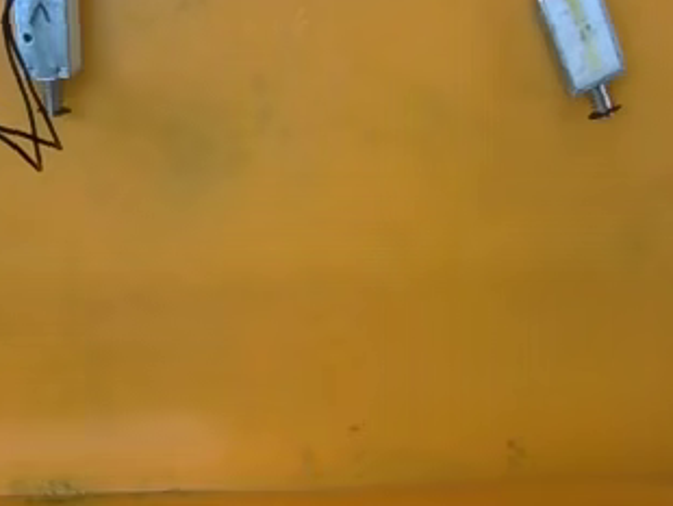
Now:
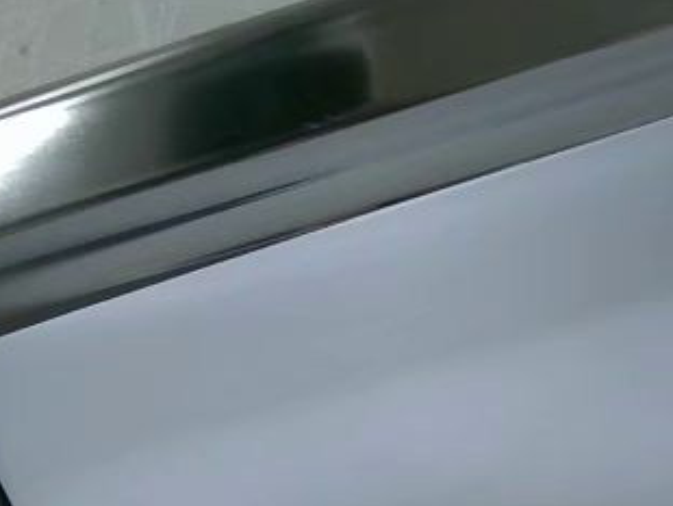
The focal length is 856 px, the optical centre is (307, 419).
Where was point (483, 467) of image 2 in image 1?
out of view
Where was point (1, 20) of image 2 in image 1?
out of view
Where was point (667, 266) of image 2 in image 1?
out of view
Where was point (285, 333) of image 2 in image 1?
out of view
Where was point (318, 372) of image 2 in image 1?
out of view
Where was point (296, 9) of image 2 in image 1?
out of view
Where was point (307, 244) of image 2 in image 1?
out of view
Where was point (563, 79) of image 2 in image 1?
out of view
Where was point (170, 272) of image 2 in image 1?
out of view
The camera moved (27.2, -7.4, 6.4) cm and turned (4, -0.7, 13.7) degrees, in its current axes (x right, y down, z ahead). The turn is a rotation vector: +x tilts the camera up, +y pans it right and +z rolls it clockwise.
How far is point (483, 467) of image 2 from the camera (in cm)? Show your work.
In image 1: out of view, so can't triangulate
Depth by eye ≈ 12.9 cm
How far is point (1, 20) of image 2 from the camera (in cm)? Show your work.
In image 1: out of view, so can't triangulate
Depth by eye ≈ 10.7 cm
